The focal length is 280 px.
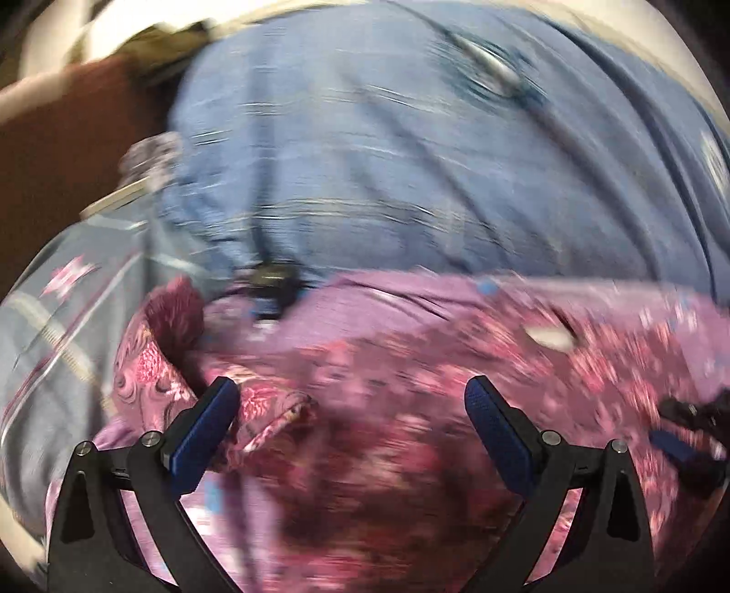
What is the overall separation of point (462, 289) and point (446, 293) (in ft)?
0.064

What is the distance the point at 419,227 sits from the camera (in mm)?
301

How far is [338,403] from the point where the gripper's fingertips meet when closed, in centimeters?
10.0

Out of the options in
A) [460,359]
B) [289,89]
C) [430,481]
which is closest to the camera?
[430,481]

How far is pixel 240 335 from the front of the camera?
33.5cm

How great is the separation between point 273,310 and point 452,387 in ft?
0.788

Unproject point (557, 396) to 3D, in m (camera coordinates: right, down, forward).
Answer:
(0.207, 0.099, 0.215)

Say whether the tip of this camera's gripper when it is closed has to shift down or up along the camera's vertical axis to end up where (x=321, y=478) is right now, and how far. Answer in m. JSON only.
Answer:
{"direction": "down", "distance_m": 0.089}

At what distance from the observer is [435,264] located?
0.306 m

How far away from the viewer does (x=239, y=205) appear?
351 millimetres

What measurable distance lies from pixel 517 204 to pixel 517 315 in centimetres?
12.9

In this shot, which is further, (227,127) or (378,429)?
(227,127)

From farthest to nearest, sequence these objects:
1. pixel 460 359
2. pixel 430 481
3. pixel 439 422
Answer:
pixel 460 359
pixel 439 422
pixel 430 481

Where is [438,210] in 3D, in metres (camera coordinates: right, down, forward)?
(0.096, -0.097, 0.291)

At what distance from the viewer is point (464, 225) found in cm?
28.6

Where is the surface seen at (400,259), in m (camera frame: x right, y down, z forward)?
(0.055, -0.044, 0.317)

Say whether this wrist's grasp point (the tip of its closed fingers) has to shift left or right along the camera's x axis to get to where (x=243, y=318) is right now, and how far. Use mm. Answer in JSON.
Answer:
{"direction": "left", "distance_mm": 144}

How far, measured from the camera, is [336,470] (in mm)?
169

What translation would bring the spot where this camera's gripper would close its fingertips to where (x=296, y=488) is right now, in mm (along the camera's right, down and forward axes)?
(-38, 95, 27)

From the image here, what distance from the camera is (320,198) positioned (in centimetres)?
33.0

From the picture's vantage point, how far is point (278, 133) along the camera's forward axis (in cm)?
32.1

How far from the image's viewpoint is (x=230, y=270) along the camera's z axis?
0.379 m

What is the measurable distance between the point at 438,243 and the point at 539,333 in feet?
0.538

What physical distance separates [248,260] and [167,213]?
214mm

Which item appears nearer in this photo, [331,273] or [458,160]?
[458,160]

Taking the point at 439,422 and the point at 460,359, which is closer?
the point at 439,422

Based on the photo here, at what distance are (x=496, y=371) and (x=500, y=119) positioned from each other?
276 millimetres
